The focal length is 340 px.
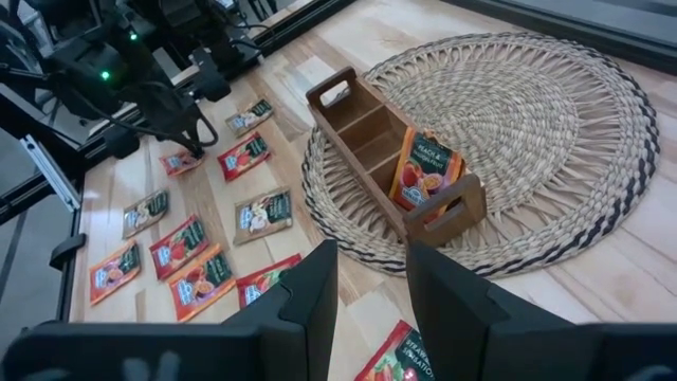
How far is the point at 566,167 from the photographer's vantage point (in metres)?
0.320

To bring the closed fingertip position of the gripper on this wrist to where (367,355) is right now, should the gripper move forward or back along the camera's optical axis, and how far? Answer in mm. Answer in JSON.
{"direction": "forward", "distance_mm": 178}

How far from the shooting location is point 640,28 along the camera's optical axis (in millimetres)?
377

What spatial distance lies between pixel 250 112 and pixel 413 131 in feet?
1.155

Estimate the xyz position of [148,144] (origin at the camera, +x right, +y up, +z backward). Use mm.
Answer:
(-361, 91, -647)

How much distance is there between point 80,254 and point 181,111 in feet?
0.901

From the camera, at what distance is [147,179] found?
0.573 metres

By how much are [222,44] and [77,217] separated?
0.402 meters

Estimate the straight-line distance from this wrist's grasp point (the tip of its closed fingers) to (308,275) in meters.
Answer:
0.034

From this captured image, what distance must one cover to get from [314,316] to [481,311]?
1.22 inches

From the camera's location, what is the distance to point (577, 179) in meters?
0.310

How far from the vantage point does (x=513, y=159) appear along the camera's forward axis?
346 mm

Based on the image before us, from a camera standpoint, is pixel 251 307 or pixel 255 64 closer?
pixel 251 307

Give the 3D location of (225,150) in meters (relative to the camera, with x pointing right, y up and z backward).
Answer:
(-0.179, 0.066, -0.542)

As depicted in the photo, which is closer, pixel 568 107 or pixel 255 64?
pixel 568 107

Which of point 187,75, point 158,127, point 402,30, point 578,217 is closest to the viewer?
point 578,217

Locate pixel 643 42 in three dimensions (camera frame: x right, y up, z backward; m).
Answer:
(0.323, 0.159, -0.361)

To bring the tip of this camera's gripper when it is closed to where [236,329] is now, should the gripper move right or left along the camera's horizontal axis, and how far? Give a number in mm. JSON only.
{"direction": "left", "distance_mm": 21}

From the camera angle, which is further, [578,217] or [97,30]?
[97,30]

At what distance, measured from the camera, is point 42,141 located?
2.000 ft

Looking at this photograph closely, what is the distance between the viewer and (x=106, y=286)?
446 millimetres

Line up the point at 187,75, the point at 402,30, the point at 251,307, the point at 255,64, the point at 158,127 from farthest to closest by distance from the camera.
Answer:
1. the point at 187,75
2. the point at 255,64
3. the point at 402,30
4. the point at 158,127
5. the point at 251,307

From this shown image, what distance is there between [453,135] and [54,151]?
0.695 meters

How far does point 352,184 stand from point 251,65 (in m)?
0.422

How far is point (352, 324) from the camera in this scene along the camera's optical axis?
12.09 inches

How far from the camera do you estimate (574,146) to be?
0.331 m

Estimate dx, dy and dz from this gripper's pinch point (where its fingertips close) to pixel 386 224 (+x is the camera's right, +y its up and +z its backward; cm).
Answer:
(3.8, -1.4, -24.3)
